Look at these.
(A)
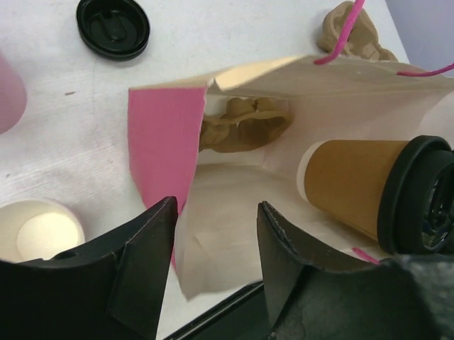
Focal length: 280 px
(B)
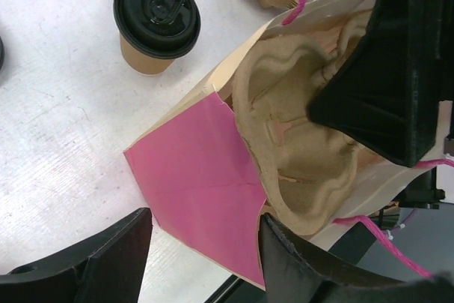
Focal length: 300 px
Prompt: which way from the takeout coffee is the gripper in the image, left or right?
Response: right

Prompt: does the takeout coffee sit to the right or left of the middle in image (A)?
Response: right

